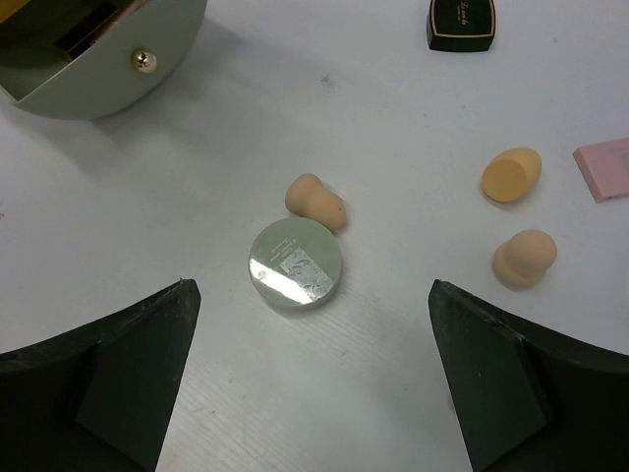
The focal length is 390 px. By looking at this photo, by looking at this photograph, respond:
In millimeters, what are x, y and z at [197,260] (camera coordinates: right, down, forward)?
(-102, 23, 347)

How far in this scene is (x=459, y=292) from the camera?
123mm

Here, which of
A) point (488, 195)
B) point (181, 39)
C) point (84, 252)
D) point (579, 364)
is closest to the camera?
point (579, 364)

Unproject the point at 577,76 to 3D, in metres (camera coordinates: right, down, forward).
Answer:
(0.266, -0.158, 0.382)

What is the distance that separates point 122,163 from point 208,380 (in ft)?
0.761

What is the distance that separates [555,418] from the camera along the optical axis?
2.72 inches

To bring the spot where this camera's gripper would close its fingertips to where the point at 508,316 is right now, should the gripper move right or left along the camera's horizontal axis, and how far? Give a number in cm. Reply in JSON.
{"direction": "right", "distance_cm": 5.2}

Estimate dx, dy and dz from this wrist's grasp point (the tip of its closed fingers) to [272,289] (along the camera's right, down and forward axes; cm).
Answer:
(-3.0, 2.3, 15.8)

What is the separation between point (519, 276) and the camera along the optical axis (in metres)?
0.301

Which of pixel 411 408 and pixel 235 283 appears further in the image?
pixel 235 283

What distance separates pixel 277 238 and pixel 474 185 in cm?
18.5

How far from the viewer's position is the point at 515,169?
31.5 cm

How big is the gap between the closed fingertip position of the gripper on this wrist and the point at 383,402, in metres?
0.190

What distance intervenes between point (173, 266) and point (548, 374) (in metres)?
0.323

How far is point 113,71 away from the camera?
13.55 inches

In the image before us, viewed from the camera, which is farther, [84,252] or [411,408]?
[84,252]

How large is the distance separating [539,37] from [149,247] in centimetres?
44.7

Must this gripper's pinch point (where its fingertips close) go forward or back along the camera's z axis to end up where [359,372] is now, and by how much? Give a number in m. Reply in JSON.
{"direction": "forward", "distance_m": 0.155}

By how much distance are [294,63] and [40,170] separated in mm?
287

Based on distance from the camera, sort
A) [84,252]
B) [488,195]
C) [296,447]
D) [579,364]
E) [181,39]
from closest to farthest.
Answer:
[579,364]
[296,447]
[488,195]
[84,252]
[181,39]

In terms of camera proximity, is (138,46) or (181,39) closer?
(138,46)

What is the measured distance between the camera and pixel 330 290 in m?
0.305

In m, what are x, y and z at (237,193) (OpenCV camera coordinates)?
(-0.070, -0.039, 0.367)

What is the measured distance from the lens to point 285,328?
320 millimetres

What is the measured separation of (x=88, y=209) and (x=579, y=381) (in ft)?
1.342

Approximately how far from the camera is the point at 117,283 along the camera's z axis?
0.346 meters

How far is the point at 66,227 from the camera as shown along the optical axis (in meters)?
0.370
